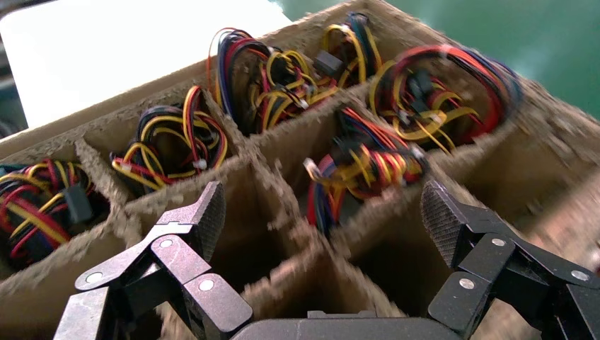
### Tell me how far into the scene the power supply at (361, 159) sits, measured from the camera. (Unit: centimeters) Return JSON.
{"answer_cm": 18.8}

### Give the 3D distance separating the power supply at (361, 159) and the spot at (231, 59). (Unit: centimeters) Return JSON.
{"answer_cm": 12.1}

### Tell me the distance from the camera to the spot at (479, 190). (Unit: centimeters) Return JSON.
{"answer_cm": 29.8}

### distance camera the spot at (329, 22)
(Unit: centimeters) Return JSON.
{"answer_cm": 29.4}

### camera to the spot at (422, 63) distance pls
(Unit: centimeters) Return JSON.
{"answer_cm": 27.2}

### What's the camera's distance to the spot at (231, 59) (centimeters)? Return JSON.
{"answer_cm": 22.5}

